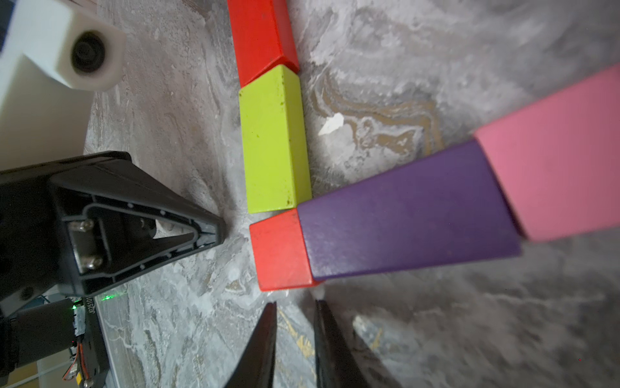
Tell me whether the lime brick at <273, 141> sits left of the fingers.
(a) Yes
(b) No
a

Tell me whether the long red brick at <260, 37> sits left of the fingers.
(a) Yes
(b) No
a

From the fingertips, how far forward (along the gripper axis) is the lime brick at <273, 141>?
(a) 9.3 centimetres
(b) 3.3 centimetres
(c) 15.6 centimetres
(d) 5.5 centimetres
b

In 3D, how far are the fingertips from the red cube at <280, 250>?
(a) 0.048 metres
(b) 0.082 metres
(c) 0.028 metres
c

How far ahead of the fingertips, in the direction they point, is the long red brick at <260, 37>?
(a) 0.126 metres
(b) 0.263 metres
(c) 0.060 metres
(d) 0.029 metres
c

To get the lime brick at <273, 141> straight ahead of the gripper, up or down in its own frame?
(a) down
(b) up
b

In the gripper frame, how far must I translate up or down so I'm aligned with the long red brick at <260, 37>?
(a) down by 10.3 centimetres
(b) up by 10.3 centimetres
b

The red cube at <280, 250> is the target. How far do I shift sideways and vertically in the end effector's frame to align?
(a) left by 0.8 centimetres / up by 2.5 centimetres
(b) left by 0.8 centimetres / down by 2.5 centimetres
a

